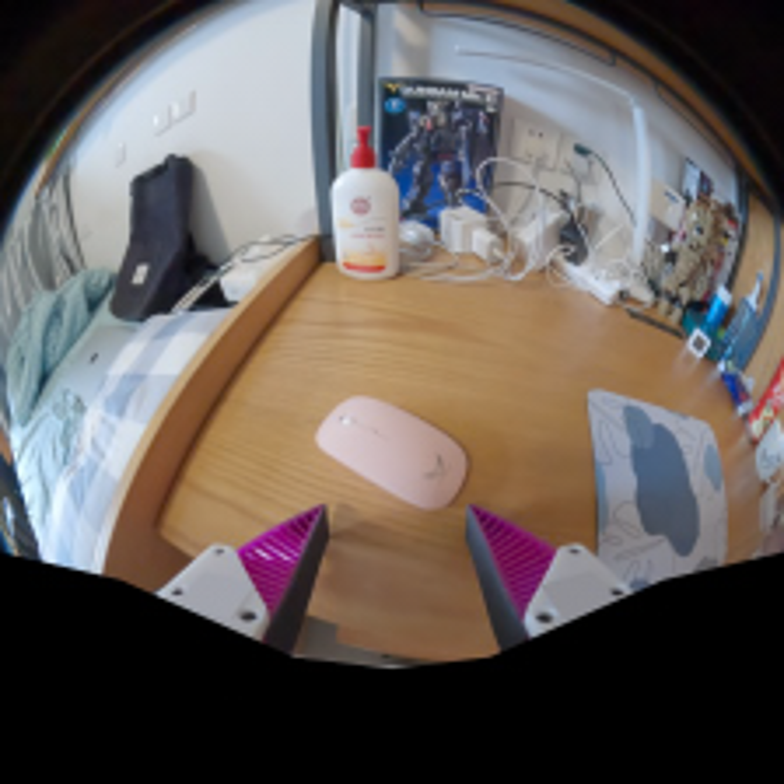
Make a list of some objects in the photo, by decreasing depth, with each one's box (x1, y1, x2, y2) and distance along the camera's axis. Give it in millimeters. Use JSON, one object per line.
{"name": "white power adapter", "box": [438, 206, 486, 252], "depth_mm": 415}
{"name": "white power adapter", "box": [472, 228, 504, 262], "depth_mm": 407}
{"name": "white power strip", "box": [553, 259, 620, 304], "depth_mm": 388}
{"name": "white power adapter", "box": [514, 210, 564, 266], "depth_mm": 368}
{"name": "white pump bottle", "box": [332, 126, 399, 280], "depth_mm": 300}
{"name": "pink computer mouse", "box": [315, 396, 469, 511], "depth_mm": 212}

